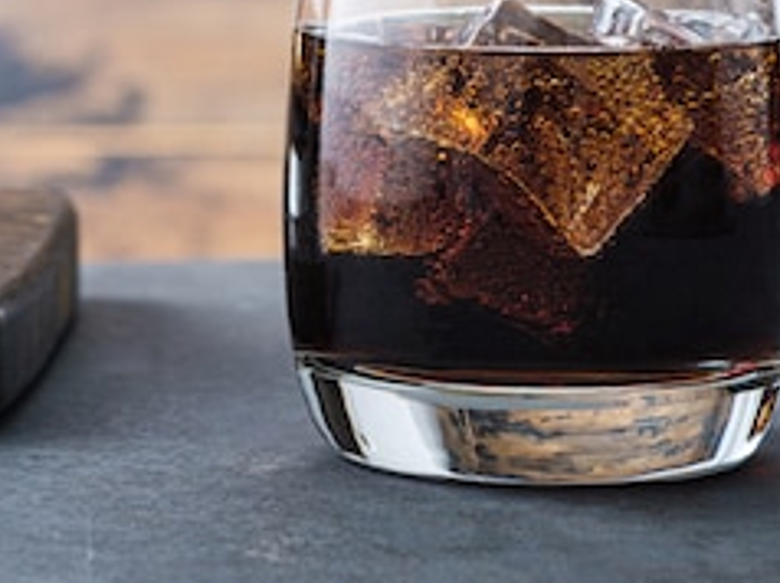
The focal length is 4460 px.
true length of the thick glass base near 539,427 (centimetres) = 7.4
